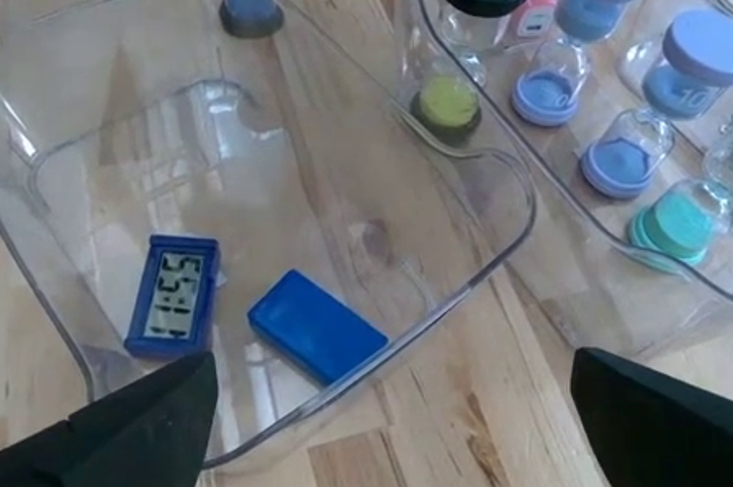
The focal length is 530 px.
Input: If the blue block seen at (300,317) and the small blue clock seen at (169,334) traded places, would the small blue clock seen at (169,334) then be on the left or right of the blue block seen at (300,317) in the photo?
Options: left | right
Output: right
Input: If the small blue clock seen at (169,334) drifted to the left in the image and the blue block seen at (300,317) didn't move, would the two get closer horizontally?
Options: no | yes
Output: no
